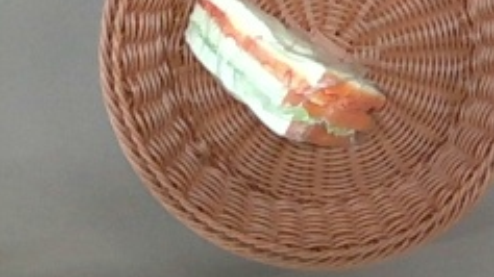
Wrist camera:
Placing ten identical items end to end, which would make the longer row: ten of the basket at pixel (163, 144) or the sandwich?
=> the basket
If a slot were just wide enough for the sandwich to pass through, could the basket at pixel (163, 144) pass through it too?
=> no
